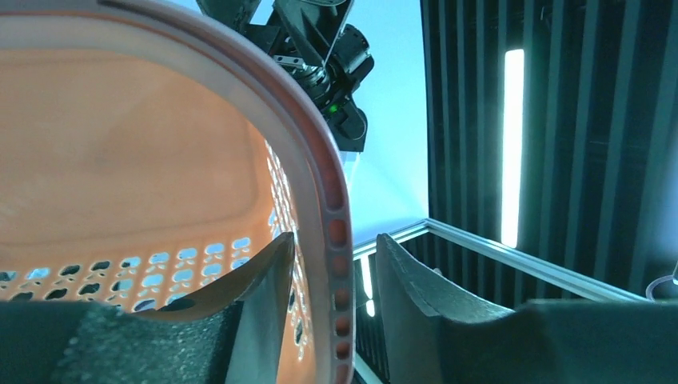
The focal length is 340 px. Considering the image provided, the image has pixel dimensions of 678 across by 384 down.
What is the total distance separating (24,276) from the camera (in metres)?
0.221

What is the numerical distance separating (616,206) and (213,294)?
7.334 ft

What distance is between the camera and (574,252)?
2.023m

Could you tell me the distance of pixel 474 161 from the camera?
2520 millimetres

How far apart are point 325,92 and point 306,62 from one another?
0.118 m

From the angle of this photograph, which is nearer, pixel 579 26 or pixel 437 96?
pixel 579 26

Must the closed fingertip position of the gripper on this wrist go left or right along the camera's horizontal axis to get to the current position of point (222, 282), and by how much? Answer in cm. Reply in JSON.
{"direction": "left", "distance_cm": 2.8}

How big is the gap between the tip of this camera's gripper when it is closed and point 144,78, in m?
0.142

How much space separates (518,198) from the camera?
2237 millimetres

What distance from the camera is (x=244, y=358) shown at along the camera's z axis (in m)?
0.070

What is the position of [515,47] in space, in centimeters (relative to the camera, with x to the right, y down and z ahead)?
(100.4, -85.2, 195.8)

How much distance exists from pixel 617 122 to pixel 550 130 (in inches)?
11.82

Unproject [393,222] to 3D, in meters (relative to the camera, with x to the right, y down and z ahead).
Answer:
(0.161, 0.082, 1.043)

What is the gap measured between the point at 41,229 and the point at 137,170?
0.073m

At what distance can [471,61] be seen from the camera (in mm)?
2276

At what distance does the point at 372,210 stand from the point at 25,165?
0.844 metres

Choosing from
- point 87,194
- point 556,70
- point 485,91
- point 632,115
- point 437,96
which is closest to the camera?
point 87,194

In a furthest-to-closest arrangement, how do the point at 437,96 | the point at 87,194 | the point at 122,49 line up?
the point at 437,96
the point at 87,194
the point at 122,49

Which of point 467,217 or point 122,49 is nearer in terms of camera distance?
point 122,49

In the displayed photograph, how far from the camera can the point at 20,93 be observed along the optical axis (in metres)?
0.179

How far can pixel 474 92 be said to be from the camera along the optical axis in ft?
7.686

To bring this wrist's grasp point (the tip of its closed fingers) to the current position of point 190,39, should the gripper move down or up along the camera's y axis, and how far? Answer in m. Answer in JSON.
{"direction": "up", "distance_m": 0.061}

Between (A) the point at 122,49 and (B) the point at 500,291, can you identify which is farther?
(B) the point at 500,291

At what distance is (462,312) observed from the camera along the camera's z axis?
66 mm

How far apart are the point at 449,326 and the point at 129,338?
1.65 inches

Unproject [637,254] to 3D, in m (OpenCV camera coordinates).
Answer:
(1.513, 0.296, 1.730)

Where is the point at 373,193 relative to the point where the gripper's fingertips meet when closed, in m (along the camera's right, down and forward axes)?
(0.096, -0.026, 0.828)
